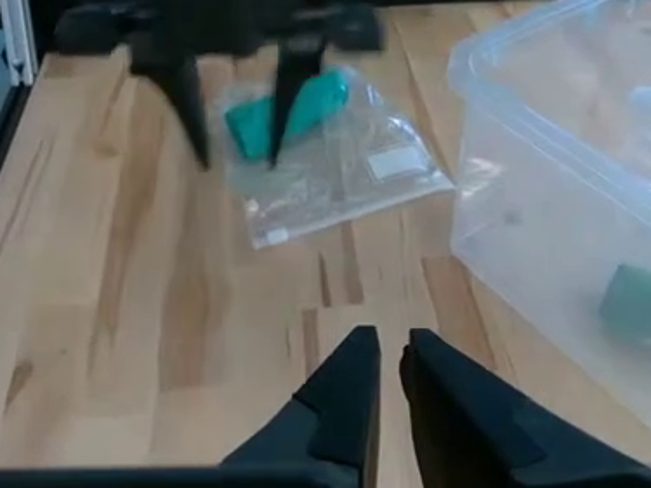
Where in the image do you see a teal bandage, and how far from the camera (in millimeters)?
(311, 105), 477 millimeters

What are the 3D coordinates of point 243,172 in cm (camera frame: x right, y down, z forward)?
(-6.5, -5.7, 45.6)

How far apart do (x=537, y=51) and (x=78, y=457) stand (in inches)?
13.70

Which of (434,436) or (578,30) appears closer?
(434,436)

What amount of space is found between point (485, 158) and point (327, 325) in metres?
0.14

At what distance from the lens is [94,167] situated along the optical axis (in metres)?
0.46

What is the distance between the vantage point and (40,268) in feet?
1.30

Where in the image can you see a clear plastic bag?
(342, 165)

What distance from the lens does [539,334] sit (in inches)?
13.92

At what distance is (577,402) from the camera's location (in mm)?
324

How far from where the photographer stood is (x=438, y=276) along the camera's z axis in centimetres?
38.5

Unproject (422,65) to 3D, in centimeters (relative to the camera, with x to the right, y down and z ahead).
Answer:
(9.6, -17.5, 55.3)

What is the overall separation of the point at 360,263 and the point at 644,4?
0.821 ft

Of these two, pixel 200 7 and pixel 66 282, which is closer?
pixel 200 7

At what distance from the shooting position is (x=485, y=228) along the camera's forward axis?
0.35 m

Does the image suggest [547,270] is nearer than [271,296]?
Yes

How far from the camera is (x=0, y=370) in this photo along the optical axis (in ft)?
1.13

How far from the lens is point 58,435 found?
31.6 centimetres

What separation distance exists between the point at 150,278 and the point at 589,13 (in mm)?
330
